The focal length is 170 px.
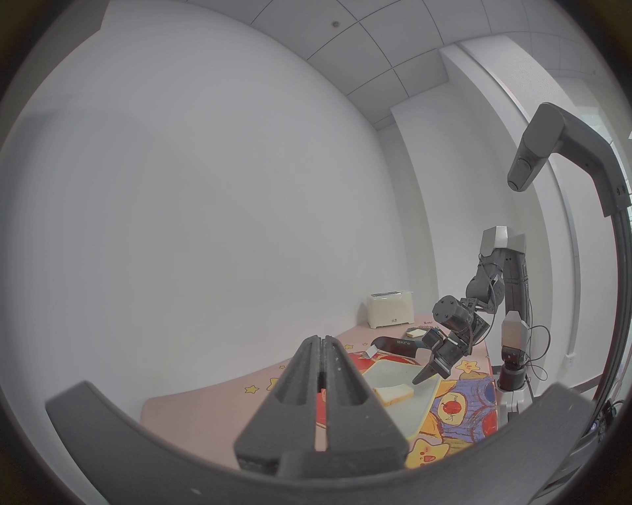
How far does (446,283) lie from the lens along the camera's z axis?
4.488 ft

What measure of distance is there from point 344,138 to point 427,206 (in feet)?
3.421

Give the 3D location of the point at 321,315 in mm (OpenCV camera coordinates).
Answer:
(11, 261, 698)

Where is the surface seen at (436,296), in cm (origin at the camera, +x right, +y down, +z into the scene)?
(119.5, 43.6, 150.1)

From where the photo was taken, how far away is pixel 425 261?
1.607 meters

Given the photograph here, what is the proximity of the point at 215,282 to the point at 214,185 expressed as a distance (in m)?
0.291

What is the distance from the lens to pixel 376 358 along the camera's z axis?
48.5 centimetres

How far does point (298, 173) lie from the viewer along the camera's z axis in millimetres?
736

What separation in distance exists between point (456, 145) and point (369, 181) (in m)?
1.134

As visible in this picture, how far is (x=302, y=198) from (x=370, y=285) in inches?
26.29

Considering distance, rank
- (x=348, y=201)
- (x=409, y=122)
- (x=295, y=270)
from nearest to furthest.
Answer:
(x=295, y=270) < (x=348, y=201) < (x=409, y=122)

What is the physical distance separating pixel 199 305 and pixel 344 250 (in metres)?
0.696

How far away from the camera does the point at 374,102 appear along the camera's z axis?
1609 mm

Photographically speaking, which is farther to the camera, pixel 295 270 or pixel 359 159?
pixel 359 159

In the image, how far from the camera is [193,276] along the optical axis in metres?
0.388

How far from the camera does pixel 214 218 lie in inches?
17.79

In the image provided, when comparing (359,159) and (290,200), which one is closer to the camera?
(290,200)

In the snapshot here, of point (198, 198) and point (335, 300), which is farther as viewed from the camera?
point (335, 300)

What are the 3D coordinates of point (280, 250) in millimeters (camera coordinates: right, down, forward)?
(-134, -11, 610)

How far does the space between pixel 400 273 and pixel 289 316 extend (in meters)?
1.271

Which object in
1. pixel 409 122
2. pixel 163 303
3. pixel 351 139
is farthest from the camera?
pixel 409 122

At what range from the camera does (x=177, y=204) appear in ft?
1.235

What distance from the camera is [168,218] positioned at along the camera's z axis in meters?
0.355
